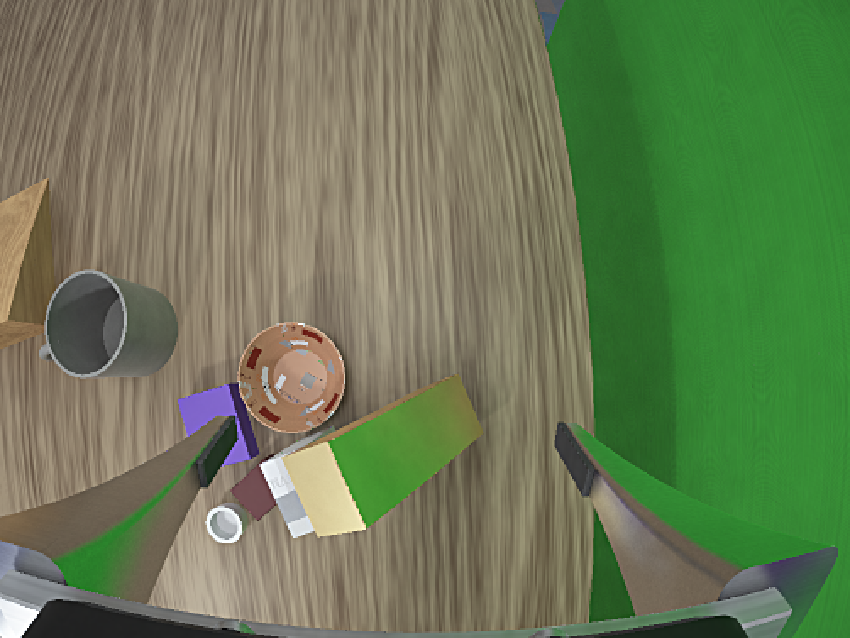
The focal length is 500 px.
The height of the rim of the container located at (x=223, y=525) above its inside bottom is 1.6 centimeters.
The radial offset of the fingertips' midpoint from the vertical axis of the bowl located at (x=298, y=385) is 9.5 centimeters.
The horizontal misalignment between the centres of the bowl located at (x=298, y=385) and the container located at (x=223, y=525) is 15.4 centimeters.
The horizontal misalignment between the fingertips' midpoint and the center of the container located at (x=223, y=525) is 20.9 centimeters.
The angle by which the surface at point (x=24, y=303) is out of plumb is 0 deg.
